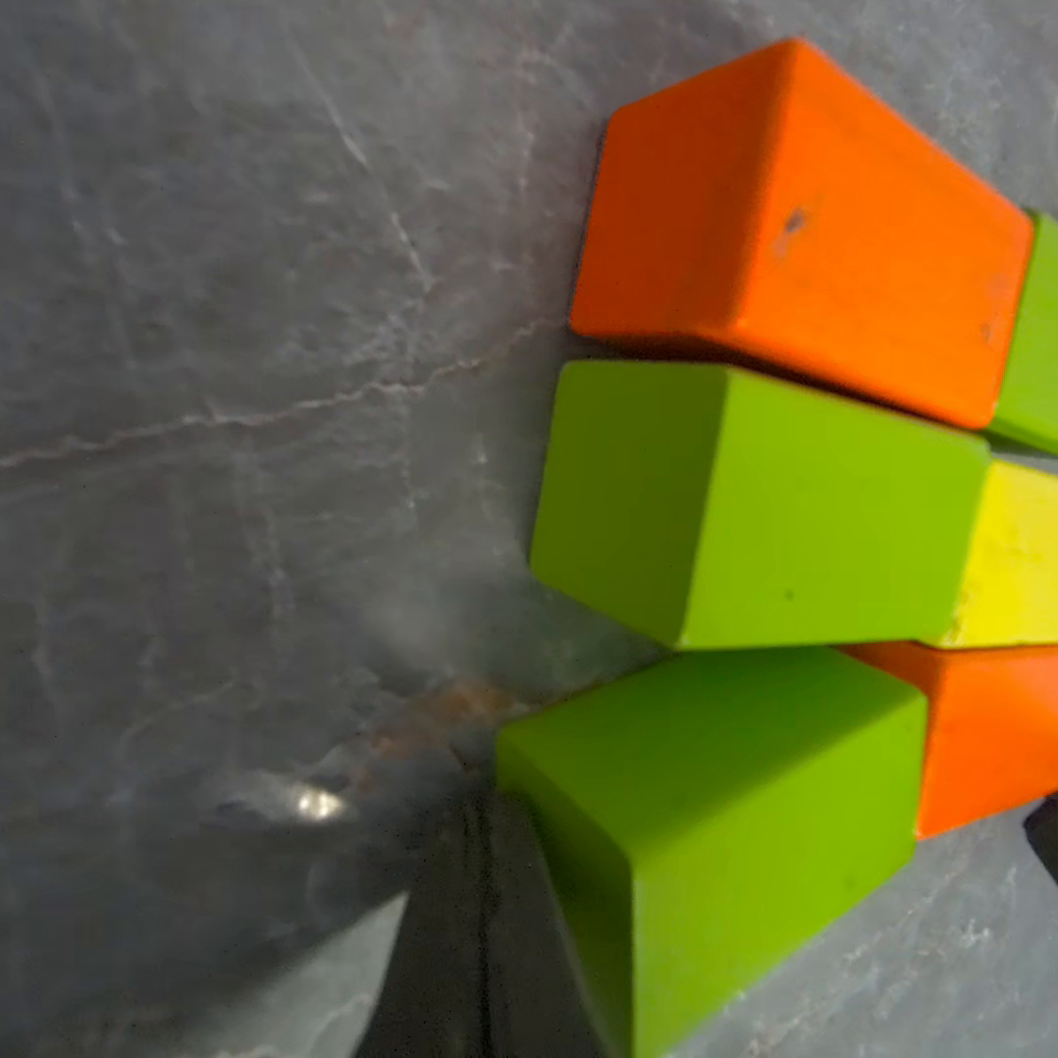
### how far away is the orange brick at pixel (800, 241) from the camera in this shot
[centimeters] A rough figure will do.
7 cm.

